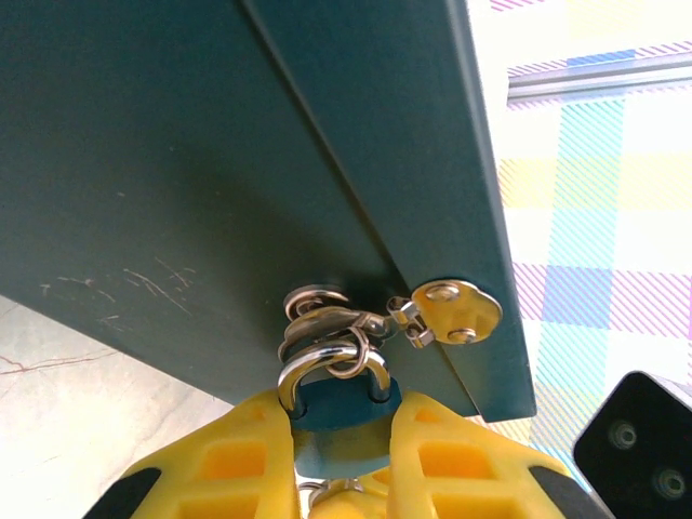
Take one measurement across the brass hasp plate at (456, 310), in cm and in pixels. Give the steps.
Actual size ≈ 1.9 cm
Edges: (392, 316), (501, 308)
Size in the image = √((501 − 392)² + (316 − 308)²) = 109 px
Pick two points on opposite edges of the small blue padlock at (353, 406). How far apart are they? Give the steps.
Actual size ≈ 2.2 cm
Edges: (291, 421), (400, 395)
Size in the image = √((400 − 291)² + (421 − 395)²) = 112 px
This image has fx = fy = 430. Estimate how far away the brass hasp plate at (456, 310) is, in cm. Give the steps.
Distance = focal length × actual size / size in the image = 430 × 1.9 / 109 = 7.5 cm
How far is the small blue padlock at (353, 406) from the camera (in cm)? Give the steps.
Distance = focal length × actual size / size in the image = 430 × 2.2 / 112 = 8.4 cm
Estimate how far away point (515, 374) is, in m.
0.106
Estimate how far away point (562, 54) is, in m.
0.635
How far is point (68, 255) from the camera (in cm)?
7.2
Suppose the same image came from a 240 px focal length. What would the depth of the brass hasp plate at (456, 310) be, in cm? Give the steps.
Distance = focal length × actual size / size in the image = 240 × 1.9 / 109 = 4.2 cm
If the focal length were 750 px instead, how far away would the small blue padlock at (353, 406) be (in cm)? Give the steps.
Distance = focal length × actual size / size in the image = 750 × 2.2 / 112 = 14.7 cm
